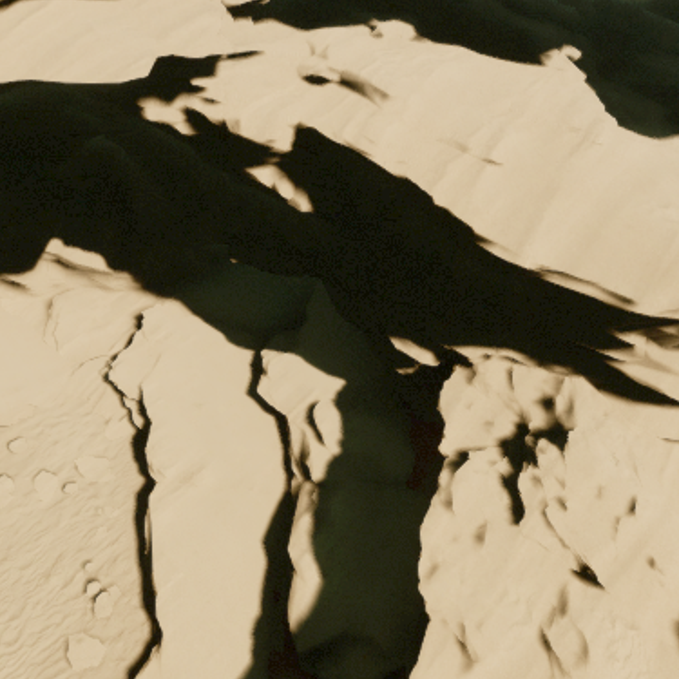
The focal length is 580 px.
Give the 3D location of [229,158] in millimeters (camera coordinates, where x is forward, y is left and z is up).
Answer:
(12092, 2427, 3995)

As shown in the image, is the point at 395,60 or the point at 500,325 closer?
the point at 395,60

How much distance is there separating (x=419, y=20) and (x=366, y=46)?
1557 millimetres

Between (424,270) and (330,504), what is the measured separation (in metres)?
6.10

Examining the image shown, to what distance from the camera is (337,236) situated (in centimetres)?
1421

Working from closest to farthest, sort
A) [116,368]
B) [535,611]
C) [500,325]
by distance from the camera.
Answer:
[535,611] → [500,325] → [116,368]

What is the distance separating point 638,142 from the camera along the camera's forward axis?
1221 cm

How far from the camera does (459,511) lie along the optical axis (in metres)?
11.6

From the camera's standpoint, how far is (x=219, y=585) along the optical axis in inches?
556

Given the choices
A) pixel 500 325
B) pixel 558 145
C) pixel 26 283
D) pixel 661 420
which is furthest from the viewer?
pixel 26 283

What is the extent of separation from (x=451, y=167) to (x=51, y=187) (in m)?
13.7

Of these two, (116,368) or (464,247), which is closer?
(464,247)

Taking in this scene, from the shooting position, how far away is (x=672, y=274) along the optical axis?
34.2 ft

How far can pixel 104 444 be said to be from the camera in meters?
17.6

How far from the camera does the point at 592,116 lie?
37.8ft

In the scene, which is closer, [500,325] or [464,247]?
[464,247]

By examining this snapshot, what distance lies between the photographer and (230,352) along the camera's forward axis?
766 inches

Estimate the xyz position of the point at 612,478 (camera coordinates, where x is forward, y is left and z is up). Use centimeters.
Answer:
(1133, -487, -239)

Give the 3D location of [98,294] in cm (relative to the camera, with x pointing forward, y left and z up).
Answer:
(2085, 896, 176)

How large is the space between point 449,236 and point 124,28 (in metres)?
7.06

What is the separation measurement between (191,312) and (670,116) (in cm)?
1523

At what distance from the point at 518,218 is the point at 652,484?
213 inches

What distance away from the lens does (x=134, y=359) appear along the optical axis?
61.3 feet
